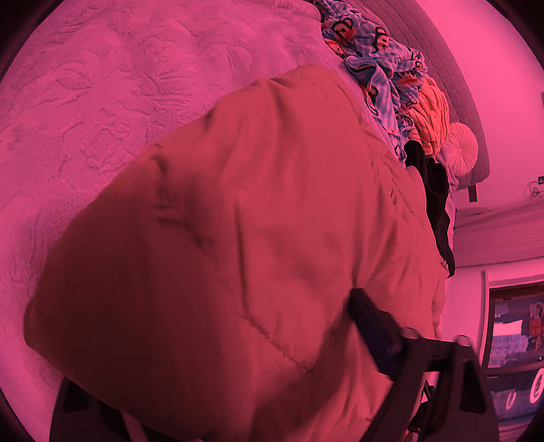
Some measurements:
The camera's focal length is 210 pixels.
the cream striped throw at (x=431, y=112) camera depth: 52.5 cm
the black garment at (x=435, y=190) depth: 40.2 cm
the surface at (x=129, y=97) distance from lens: 7.7 cm
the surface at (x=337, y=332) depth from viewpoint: 10.7 cm
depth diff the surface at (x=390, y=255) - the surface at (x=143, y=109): 6.0 cm
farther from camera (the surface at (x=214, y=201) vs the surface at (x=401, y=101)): the surface at (x=401, y=101)
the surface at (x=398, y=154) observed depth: 32.6 cm
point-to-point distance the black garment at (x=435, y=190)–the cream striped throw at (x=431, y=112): 41.7 cm
